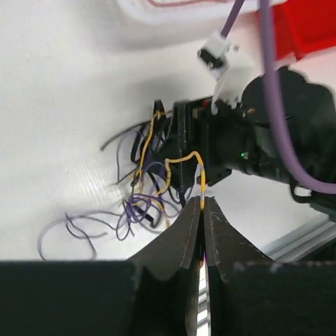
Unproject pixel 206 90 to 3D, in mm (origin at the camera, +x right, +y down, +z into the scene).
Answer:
(58, -120, 497)

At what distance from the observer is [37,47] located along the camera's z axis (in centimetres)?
43.0

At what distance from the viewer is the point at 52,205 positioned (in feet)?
1.37

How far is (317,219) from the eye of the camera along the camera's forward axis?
54.0cm

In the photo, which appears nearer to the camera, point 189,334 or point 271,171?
point 189,334

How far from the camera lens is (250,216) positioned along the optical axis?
50.0 centimetres

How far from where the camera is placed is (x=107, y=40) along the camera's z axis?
459 millimetres

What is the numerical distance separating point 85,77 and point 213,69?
201 mm

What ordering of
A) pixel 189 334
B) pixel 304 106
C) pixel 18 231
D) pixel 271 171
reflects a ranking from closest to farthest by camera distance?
pixel 189 334
pixel 304 106
pixel 271 171
pixel 18 231

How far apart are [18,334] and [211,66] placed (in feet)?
1.04

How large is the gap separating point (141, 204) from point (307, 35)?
1.436 feet

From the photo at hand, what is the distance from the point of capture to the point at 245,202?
49.9 cm

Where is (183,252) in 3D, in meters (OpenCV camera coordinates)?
(0.004, 0.022, 0.082)

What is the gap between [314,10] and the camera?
583 mm

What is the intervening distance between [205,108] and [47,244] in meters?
0.26

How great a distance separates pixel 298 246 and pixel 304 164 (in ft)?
1.04

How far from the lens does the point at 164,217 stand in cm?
45.6

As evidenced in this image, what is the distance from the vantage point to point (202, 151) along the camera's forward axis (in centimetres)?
33.6

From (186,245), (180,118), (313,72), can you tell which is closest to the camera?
(186,245)

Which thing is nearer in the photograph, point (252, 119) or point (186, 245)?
point (186, 245)

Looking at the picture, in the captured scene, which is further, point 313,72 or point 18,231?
point 313,72

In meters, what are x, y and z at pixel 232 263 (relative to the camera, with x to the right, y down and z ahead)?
(0.015, 0.022, 0.073)

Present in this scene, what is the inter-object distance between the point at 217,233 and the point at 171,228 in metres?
0.01
